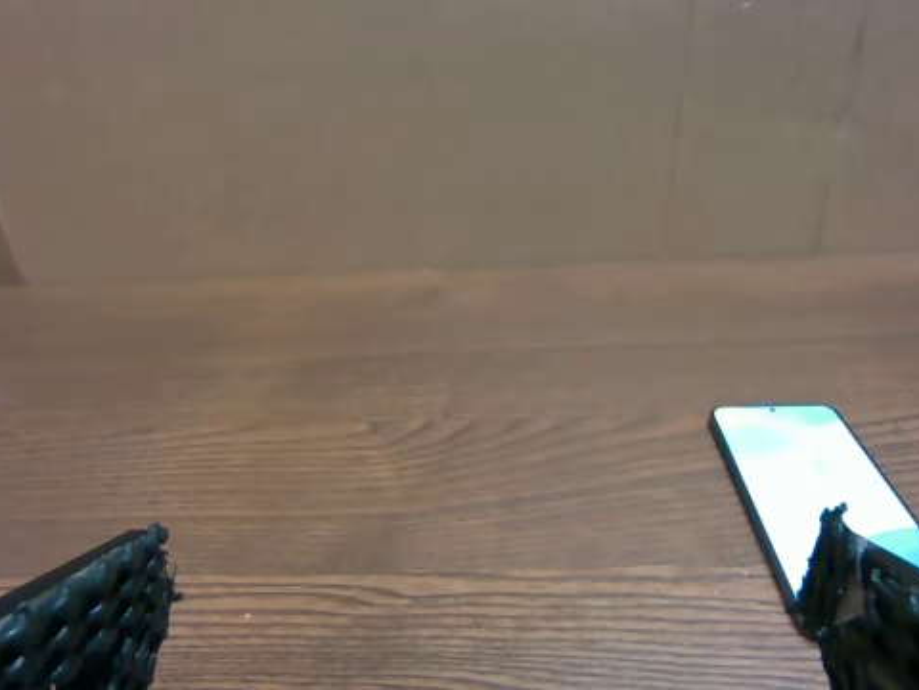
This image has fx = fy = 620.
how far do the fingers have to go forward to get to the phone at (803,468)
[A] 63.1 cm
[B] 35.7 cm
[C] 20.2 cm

[C] 20.2 cm

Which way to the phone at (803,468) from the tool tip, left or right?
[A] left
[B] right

[B] right

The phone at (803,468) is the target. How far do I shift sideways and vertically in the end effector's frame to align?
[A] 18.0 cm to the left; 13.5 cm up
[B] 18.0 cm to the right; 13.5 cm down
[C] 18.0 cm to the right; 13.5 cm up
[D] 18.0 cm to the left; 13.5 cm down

[B] 18.0 cm to the right; 13.5 cm down

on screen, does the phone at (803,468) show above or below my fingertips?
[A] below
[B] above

[B] above

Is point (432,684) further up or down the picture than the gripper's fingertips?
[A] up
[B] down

[B] down

